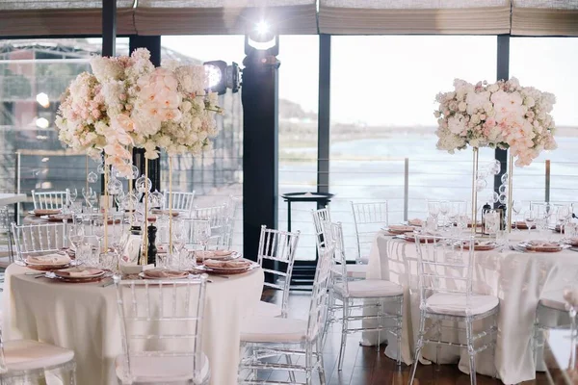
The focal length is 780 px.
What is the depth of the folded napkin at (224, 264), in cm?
415.6
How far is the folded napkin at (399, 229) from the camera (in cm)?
576.4
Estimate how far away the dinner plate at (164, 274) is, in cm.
384.6
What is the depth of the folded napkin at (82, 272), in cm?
387.7
